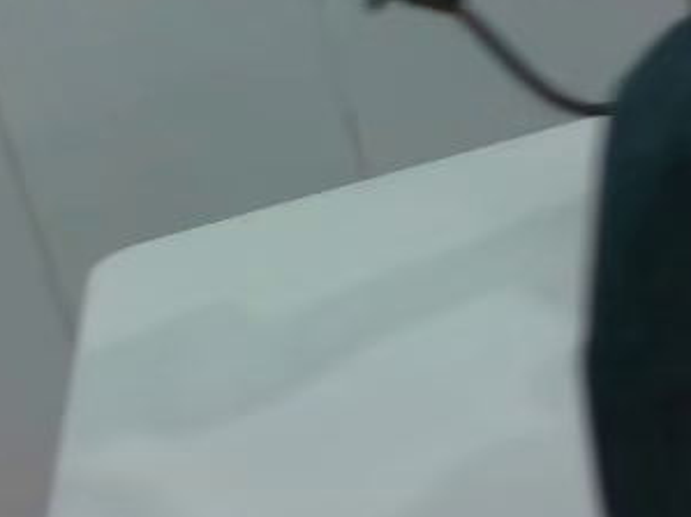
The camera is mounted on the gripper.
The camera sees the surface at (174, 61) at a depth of one thousand five hundred two millimetres.
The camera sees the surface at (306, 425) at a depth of five hundred six millimetres.
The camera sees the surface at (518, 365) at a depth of five hundred fifteen millimetres.
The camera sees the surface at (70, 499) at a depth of four hundred ninety millimetres.
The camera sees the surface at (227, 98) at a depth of one thousand five hundred nineteen millimetres.
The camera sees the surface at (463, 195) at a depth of six hundred ninety-seven millimetres.
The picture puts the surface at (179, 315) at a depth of six hundred twenty-nine millimetres.
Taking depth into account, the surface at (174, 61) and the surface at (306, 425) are one thousand forty-eight millimetres apart.
